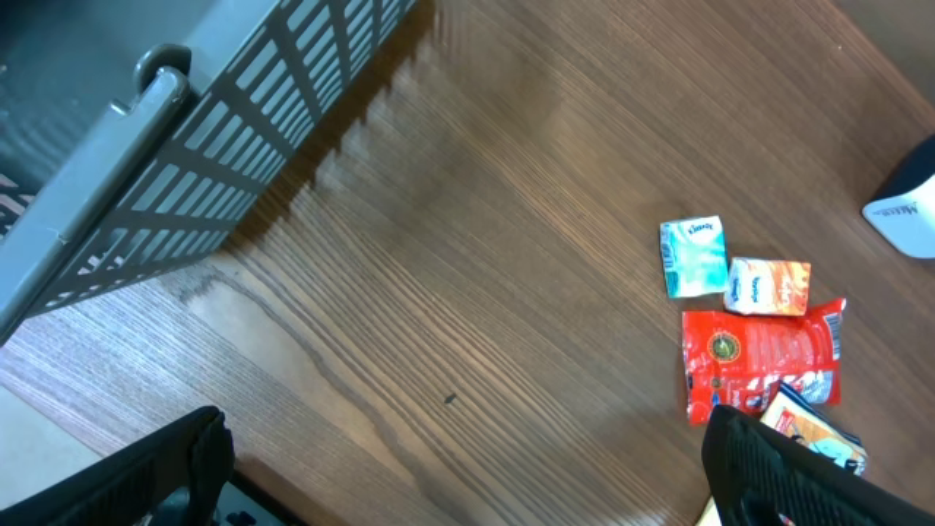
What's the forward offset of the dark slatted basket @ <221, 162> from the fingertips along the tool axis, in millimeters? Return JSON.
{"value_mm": 184}
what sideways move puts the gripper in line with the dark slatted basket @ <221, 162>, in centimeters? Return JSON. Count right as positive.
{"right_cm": -13.4}
